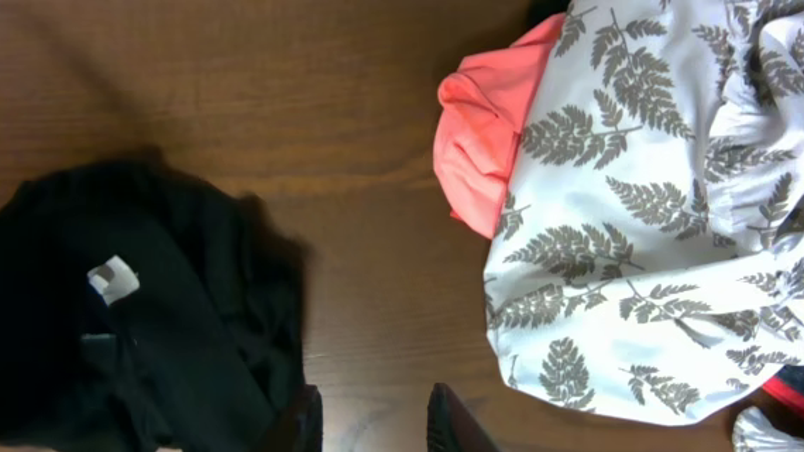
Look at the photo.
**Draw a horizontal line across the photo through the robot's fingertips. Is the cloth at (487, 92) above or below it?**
Above.

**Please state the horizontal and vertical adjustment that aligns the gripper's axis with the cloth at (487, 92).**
Right: 3.3 inches, up: 1.4 inches.

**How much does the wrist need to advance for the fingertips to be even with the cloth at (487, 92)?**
Around 11.8 inches.

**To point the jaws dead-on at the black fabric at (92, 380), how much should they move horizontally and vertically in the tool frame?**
Left: 8.0 inches, down: 5.8 inches.

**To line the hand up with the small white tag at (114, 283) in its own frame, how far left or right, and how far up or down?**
Left: 7.5 inches, down: 3.4 inches.

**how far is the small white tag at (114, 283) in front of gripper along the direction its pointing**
Around 8.6 inches.

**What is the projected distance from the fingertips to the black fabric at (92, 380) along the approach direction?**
Around 7.2 inches.

